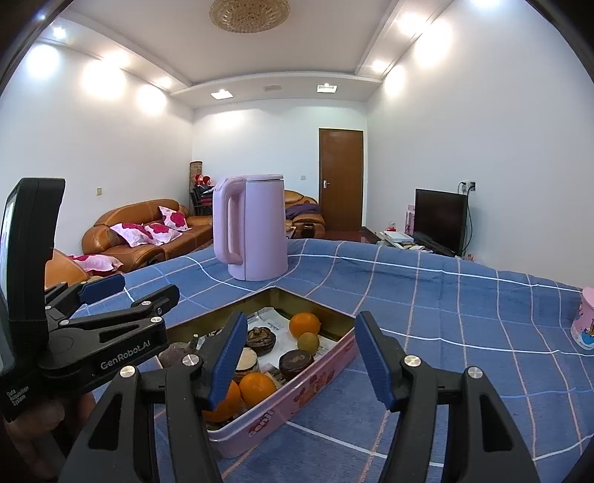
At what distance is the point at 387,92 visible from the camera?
2616 millimetres

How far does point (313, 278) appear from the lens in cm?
46.9

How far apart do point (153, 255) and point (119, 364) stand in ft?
6.998

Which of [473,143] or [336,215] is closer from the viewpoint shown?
[473,143]

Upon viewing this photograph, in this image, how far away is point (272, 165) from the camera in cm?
410.1

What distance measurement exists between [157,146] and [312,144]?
2.829 metres

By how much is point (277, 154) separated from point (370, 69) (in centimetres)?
234.6

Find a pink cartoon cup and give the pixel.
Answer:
(587, 323)

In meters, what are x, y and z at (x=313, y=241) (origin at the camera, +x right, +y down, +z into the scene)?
(0.035, -0.033, 0.547)

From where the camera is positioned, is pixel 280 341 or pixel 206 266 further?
pixel 206 266

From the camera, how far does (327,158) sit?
4088 mm

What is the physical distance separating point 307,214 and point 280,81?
7.809 ft

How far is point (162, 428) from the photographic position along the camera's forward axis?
0.430 feet

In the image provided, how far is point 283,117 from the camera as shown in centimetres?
386.3

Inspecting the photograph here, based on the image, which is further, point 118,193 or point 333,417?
point 118,193

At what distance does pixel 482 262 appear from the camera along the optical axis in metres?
1.217

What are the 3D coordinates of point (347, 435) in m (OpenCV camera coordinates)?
(0.041, 0.153, 0.147)

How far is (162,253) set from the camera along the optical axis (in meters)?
1.933
